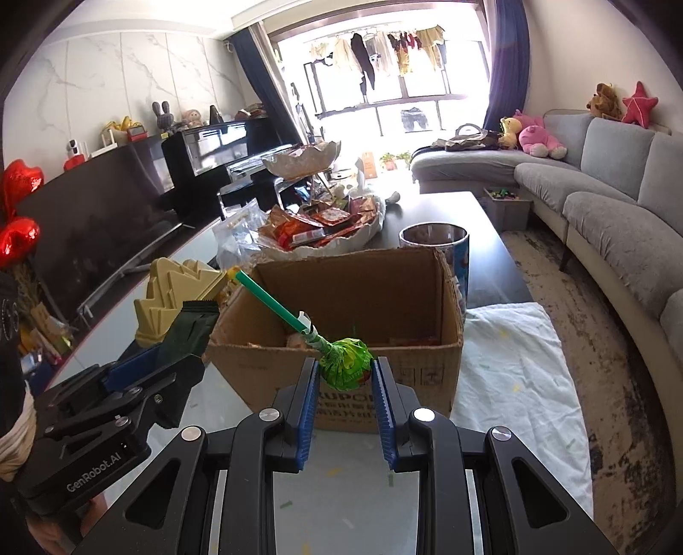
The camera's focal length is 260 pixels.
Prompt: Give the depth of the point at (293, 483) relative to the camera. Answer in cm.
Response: 23.0 centimeters

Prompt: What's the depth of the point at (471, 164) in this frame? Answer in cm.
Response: 144.9 centimeters

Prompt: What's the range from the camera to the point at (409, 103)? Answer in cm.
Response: 314.1 centimeters

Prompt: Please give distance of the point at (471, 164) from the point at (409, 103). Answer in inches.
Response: 104.0 inches

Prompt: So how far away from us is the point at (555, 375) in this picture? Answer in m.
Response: 0.250 meters

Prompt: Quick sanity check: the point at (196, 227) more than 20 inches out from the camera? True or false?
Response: true

